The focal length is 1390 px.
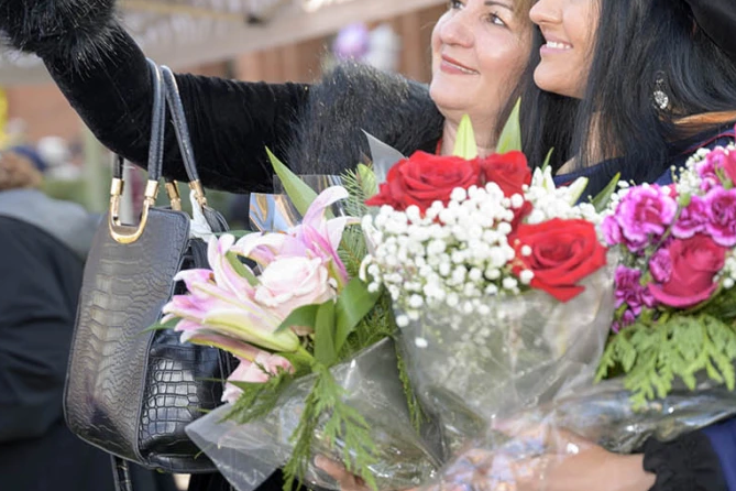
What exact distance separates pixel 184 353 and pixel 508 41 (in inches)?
36.7

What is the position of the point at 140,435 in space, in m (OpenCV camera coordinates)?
(-0.42, 0.35, 2.56)

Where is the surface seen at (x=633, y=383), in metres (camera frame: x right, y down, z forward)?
(0.36, 0.19, 1.90)

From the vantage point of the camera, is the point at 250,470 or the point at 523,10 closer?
the point at 250,470

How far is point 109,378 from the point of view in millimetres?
2625

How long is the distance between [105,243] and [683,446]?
1.22 metres

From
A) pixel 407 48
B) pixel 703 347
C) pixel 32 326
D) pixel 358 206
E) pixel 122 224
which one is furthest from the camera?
pixel 407 48

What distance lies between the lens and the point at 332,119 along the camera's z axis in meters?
2.93

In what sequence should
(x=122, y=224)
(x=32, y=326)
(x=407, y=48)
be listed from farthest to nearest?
(x=407, y=48)
(x=32, y=326)
(x=122, y=224)

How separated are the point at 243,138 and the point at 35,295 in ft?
3.90

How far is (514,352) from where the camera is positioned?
1933mm

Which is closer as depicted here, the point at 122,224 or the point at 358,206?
the point at 358,206

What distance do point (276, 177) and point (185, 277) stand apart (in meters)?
0.73

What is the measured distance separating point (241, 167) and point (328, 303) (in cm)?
109

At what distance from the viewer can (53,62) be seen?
2.78 meters

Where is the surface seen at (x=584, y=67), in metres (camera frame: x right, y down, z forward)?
(0.39, -0.32, 2.48)

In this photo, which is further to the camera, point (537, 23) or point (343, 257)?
point (537, 23)

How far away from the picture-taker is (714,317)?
1924mm

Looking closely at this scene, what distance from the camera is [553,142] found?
281cm

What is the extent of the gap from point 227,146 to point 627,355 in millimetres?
1364

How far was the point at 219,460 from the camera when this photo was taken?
7.12 feet

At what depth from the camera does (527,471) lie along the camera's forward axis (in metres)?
2.01

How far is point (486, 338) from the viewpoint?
75.5 inches
